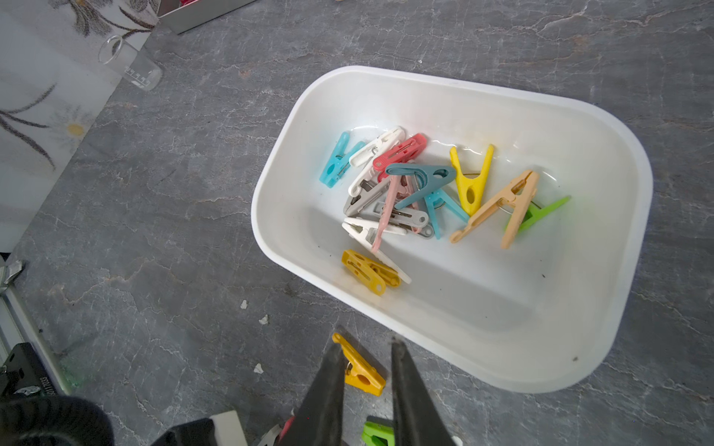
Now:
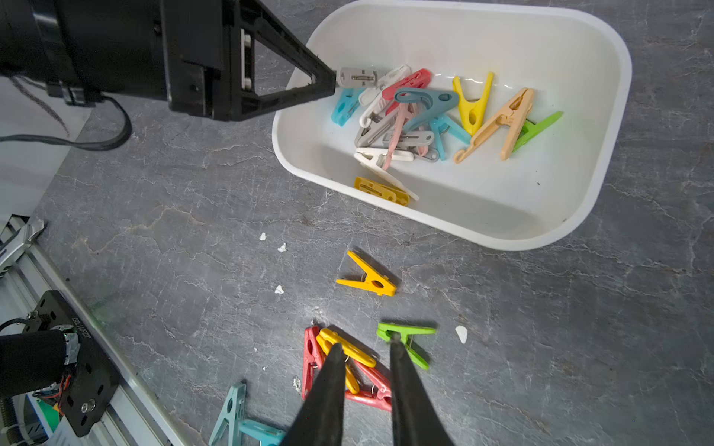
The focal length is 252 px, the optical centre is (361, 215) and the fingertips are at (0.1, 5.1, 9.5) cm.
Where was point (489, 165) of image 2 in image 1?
[489, 250]
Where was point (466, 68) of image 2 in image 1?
[465, 138]
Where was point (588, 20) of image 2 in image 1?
[603, 117]
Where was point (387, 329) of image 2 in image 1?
[373, 434]
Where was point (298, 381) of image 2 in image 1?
out of view
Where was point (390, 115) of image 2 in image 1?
[382, 183]
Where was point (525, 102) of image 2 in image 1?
[529, 187]
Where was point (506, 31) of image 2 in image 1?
[509, 113]
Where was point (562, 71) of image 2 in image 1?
[570, 158]
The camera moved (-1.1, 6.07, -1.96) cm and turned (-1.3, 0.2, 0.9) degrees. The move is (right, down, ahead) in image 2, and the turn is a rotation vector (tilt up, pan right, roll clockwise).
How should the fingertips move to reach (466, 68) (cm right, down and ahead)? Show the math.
Match in image 1: (465, 138)
Lens distortion: small, but non-square pixels can throw off triangulation
Estimated depth ≈ 23.9 cm
Right of the camera ≈ 9.9 cm
Down from the camera ≈ -13.0 cm
Offset = (right, down, depth) - fingertips = (9.9, -13.0, 23.9) - (0.1, 5.1, 9.5) = (9.8, -18.1, 14.4) cm
Would the fingertips close on that exact spot? no
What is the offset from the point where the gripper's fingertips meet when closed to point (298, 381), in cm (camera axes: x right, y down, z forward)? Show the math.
Match in image 1: out of view, so can't triangulate
Estimated depth ≈ 23.8 cm
Right of the camera ≈ -6.0 cm
Down from the camera ≈ 14.6 cm
Offset = (right, down, depth) - fingertips = (-6.0, 14.6, 23.8) - (0.1, 5.1, 9.5) = (-6.1, 9.5, 14.3) cm
Would the fingertips close on that exact spot? no
